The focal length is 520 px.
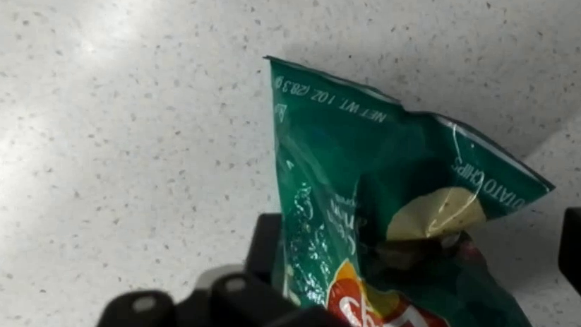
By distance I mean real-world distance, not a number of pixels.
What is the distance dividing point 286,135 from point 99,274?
4.83 inches

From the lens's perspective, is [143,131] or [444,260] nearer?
[444,260]

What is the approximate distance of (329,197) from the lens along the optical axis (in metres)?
0.196

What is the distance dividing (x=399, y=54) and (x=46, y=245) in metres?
0.192

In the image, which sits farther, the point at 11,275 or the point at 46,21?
the point at 11,275

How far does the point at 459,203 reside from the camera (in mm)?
185

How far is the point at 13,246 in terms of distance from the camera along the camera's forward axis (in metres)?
0.256

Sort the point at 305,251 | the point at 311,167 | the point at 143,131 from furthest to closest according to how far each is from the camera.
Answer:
the point at 143,131 → the point at 305,251 → the point at 311,167

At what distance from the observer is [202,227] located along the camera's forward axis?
10.05 inches

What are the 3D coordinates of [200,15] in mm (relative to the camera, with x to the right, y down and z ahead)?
(-40, -67, 236)

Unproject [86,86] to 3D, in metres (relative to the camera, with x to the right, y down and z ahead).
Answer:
(-0.092, -0.035, 0.242)

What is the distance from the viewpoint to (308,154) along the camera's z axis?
201mm

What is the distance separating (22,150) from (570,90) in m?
0.262

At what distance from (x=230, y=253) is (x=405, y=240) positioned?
0.098 m

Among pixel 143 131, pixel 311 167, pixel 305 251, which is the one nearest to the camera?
pixel 311 167

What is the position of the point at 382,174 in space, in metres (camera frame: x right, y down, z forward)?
(0.034, 0.004, 0.188)

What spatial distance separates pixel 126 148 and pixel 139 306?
15.1 centimetres

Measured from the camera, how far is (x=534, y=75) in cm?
24.3

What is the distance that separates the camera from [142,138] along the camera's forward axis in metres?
0.247

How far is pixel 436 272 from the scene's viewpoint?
0.691 feet

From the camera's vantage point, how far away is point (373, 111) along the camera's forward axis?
7.78 inches

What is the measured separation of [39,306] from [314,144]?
0.545 ft
